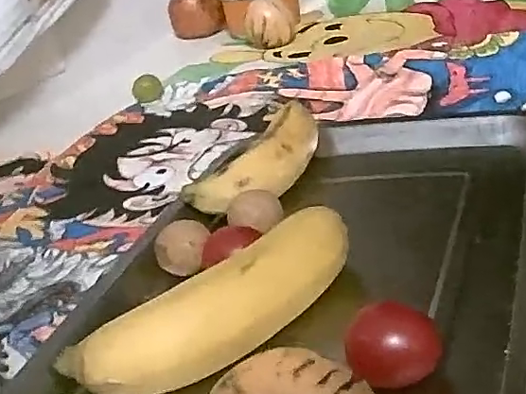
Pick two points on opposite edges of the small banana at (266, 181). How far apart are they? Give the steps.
Actual size: about 3.1 cm
Endpoints: (242, 153), (280, 197)
Size in the image = sqrt((280 - 242)^2 + (197 - 153)^2) = 58 px
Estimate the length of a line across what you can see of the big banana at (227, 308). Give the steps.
Actual size: about 12.3 cm
Endpoints: (90, 391), (348, 236)
Size in the image = sqrt((348 - 90)^2 + (391 - 236)^2) = 301 px
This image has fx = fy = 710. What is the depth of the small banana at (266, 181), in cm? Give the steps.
Depth = focal length * actual size / size in the image = 710 * 3.1 / 58 = 37.9 cm
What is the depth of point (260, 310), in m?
0.265
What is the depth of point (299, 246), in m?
0.283
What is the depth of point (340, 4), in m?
0.723
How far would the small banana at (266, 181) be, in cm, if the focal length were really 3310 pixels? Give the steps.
Depth = focal length * actual size / size in the image = 3310 * 3.1 / 58 = 176.9 cm
